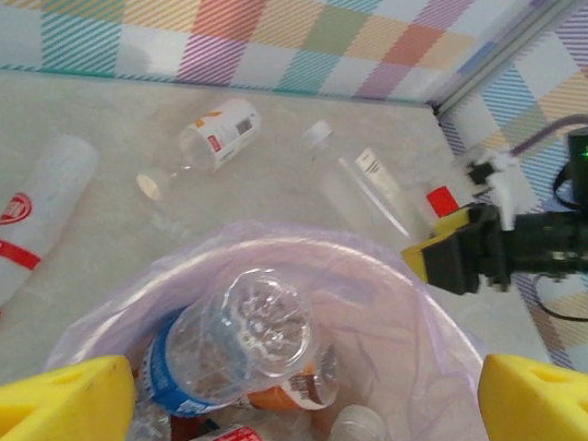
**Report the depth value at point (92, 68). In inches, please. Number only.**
22.9

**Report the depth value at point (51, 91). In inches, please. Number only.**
21.1

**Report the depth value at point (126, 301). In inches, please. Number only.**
7.8

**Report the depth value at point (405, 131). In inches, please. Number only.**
33.1

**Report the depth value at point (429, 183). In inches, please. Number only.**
31.6

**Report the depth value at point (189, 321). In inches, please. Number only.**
9.8

